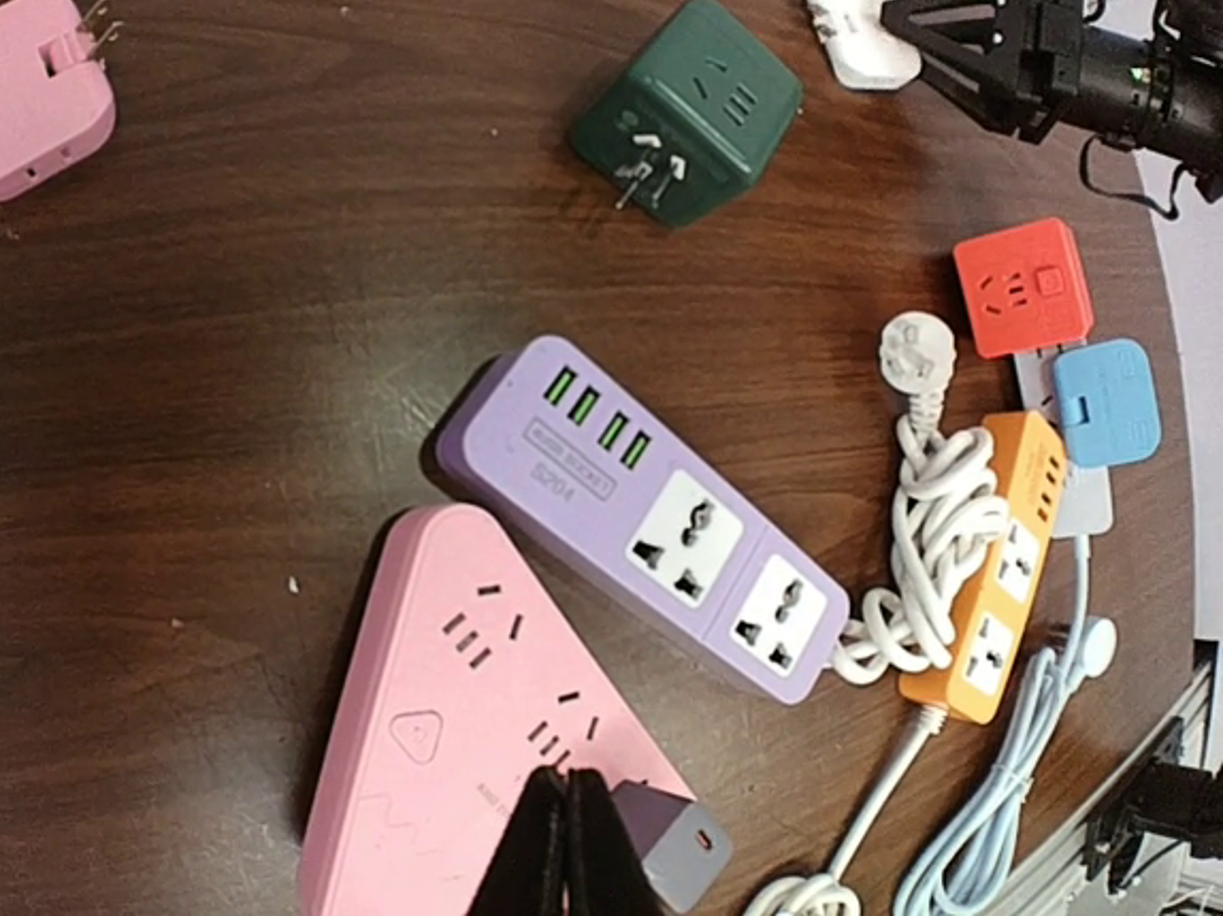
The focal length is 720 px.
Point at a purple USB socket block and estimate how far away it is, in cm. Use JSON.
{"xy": [548, 442], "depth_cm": 20.9}
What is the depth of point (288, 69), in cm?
21.5
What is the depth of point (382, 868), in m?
0.162
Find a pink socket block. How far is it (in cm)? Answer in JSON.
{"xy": [471, 691], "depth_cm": 18.7}
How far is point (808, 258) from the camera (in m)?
0.298
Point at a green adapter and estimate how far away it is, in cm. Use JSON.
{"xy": [691, 126], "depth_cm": 21.1}
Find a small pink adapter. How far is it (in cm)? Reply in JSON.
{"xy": [22, 96], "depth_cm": 16.4}
